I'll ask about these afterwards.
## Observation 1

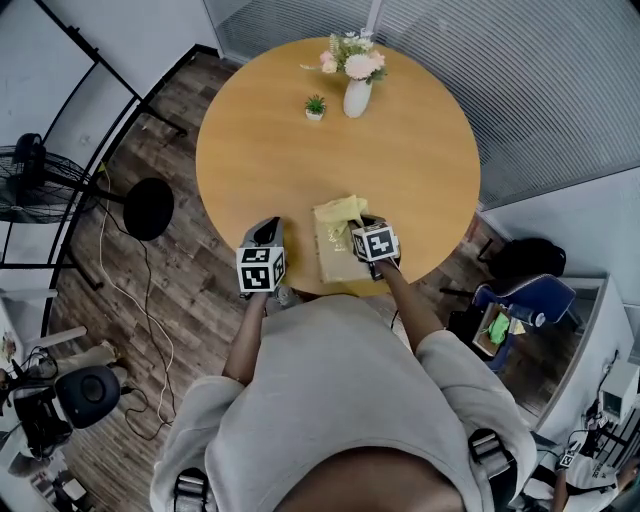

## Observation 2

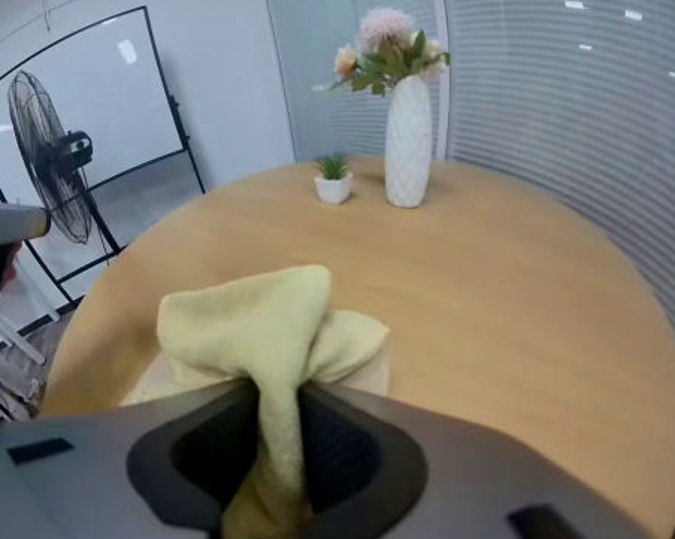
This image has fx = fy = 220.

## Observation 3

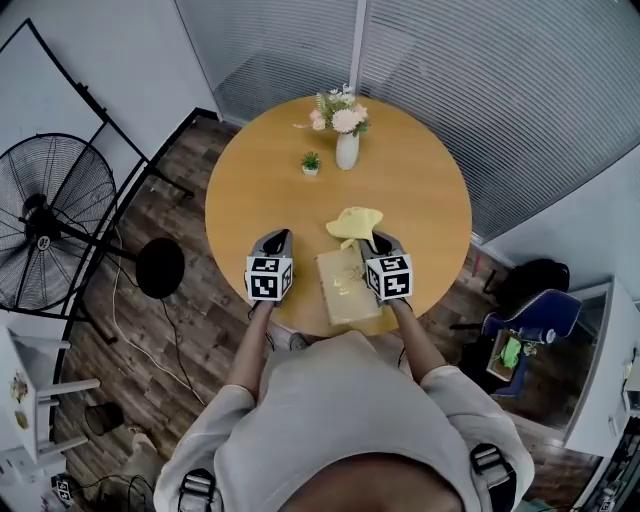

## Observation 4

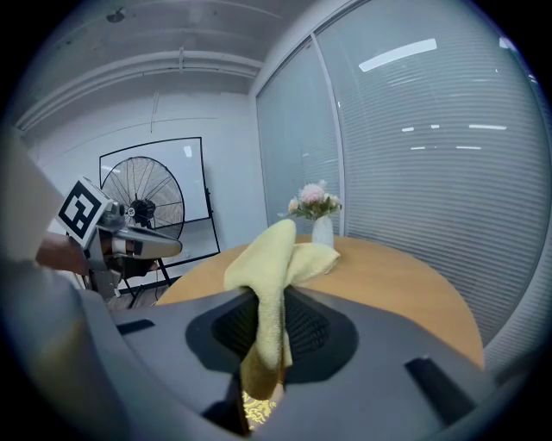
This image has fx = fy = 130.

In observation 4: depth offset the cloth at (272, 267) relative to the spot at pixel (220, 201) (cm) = -140.3
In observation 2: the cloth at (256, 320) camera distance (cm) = 10.4
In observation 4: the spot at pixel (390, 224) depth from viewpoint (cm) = 53.3
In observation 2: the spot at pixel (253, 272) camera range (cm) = 26.1
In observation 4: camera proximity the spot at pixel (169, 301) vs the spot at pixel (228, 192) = spot at pixel (169, 301)
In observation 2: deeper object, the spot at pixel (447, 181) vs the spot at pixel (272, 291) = spot at pixel (447, 181)
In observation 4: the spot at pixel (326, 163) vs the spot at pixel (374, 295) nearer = spot at pixel (374, 295)
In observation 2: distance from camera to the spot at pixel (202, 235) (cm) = 34.7
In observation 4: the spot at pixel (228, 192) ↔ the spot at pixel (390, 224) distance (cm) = 158.3
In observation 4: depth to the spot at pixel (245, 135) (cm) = 153.5
